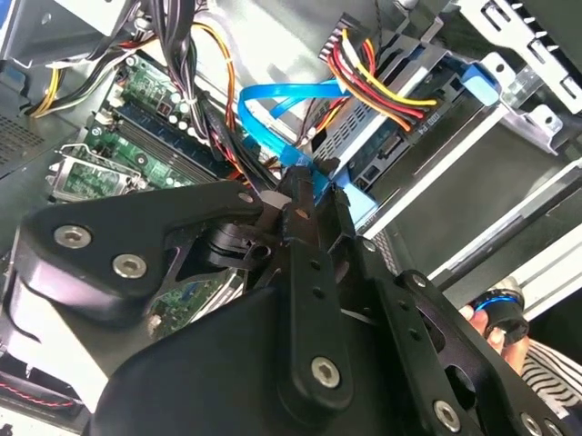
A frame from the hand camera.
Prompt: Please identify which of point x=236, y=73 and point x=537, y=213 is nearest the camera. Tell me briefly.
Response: For point x=236, y=73 versus point x=537, y=213, closer to the camera is point x=537, y=213.

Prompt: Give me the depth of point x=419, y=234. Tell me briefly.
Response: The camera sees point x=419, y=234 at a depth of 26.2 cm.

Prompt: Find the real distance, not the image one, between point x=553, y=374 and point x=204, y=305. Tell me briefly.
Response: Point x=204, y=305 lies at a distance from point x=553, y=374 of about 53.5 cm.

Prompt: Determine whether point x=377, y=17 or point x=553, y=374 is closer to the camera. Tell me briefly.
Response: Weighing point x=377, y=17 against point x=553, y=374 for camera distance, the nearer is point x=377, y=17.

